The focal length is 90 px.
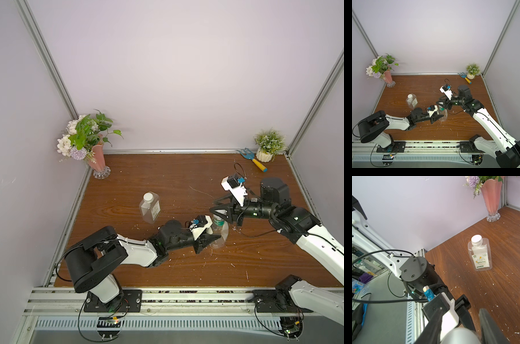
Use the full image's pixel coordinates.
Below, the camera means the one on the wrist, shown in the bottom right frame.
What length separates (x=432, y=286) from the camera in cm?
21.3

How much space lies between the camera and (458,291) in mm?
405

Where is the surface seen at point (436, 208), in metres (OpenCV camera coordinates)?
(0.009, -0.298, 0.603)

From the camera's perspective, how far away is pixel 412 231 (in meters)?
0.68

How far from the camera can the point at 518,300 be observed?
0.872ft

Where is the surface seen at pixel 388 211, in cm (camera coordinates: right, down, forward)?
(-25.6, -25.1, 60.1)

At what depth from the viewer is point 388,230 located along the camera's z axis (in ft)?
2.18

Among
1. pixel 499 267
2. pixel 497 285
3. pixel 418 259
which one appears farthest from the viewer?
pixel 499 267

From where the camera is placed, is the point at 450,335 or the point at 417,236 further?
the point at 417,236

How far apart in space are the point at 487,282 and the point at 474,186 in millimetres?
463

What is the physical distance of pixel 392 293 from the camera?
618 millimetres

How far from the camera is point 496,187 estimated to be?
0.44m

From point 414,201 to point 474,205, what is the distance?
14.90 inches

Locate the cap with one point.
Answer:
[461,335]

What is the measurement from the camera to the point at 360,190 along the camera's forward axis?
0.54 m

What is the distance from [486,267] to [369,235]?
0.41m

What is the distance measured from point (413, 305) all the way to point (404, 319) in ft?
0.20

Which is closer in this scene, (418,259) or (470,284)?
(418,259)
